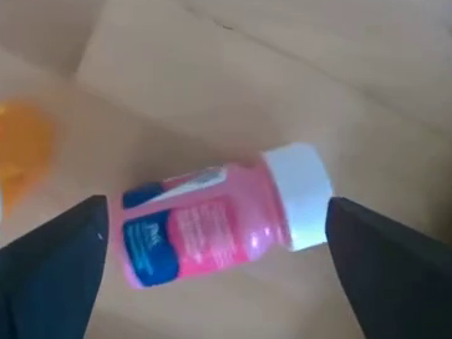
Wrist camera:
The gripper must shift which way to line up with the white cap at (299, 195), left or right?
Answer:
Right.
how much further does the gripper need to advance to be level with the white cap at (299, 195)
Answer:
Something like 2.1 centimetres.
